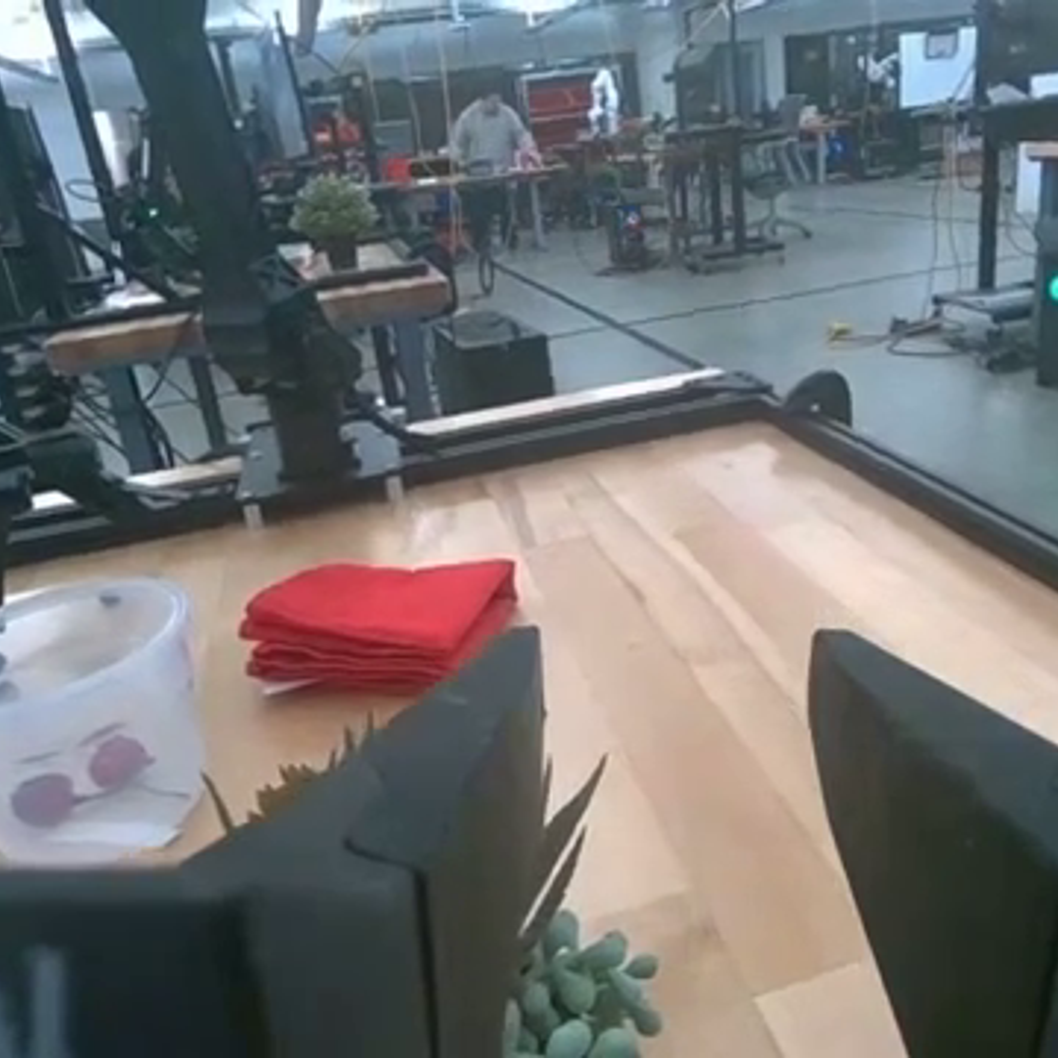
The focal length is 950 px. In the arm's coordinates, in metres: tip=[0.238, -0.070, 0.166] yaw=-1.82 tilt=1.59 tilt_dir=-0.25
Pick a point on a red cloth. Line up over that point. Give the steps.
Red cloth: at (354, 627)
Where the gripper would land: below the image
Offset right in the image ≈ -0.153 m
Offset up in the image ≈ 0.339 m
Image right, in the arm's axes = (cos(yaw), sin(yaw)) = (cos(-1.82), sin(-1.82)) = (-0.247, -0.969)
Image up, in the arm's axes = (-sin(yaw), cos(yaw)) = (0.969, -0.247)
Move = offset right × image right + offset up × image up = -0.153 × (-0.247, -0.969) + 0.339 × (0.969, -0.247) = (0.366, 0.065) m
New position = tip + move = (0.238, -0.070) + (0.366, 0.065) = (0.604, -0.005) m
Distance to move = √(0.366² + 0.065²) = 0.372 m
Lined up before the move (within 0.02 m)? 0.372 ≥ 0.02, so no
